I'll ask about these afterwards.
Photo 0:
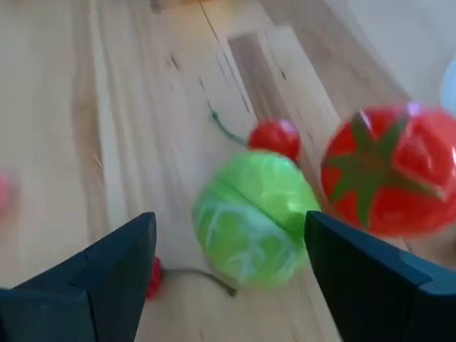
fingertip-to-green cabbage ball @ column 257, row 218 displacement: 0.009 m right, 0.001 m up and 0.002 m forward
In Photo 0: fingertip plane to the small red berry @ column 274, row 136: 0.045 m
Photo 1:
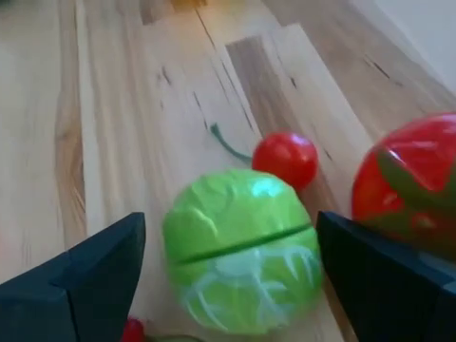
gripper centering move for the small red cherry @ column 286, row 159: 0.020 m right and 0.020 m up
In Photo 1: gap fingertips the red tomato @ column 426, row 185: 0.058 m
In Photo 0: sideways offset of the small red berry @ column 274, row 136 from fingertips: 0.022 m right
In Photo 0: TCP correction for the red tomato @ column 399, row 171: 0.058 m right and 0.018 m up
